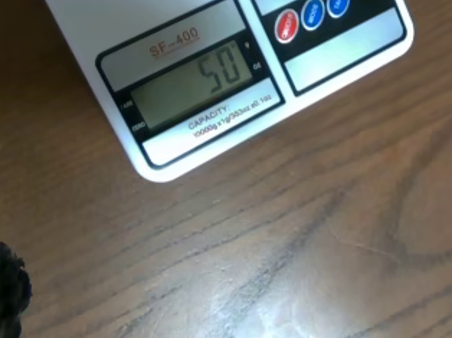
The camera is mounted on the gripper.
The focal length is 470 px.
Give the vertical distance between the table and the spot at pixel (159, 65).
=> Approximately 20mm
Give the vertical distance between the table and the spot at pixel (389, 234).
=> Approximately 0mm
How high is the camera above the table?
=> Approximately 223mm
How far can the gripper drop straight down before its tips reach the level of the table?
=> Approximately 127mm
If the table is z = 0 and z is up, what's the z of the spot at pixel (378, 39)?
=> Approximately 16mm
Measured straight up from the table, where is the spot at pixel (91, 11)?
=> Approximately 23mm
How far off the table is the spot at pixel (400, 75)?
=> Approximately 0mm
